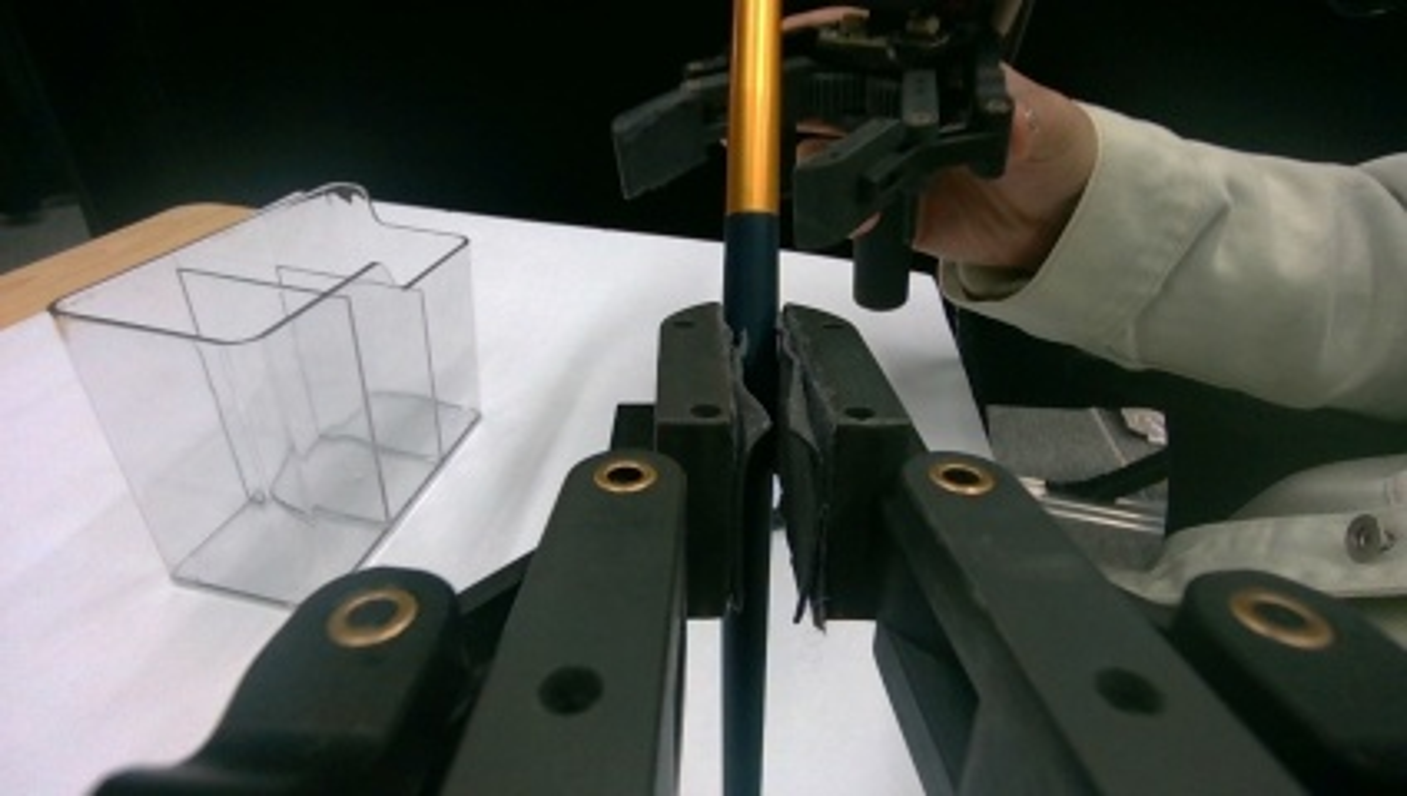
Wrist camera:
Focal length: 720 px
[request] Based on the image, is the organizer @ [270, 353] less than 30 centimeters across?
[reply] yep
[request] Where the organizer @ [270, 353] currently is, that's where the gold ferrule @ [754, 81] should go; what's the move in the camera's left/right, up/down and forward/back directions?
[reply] left 12.1 centimeters, down 3.2 centimeters and forward 9.0 centimeters
